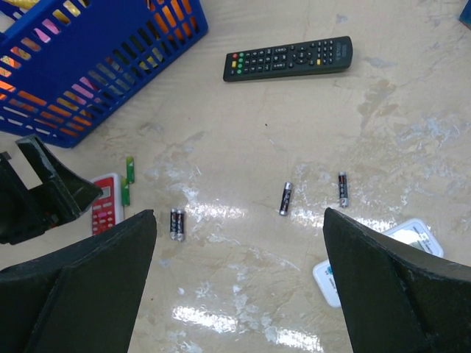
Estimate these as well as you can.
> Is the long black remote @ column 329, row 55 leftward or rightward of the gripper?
right
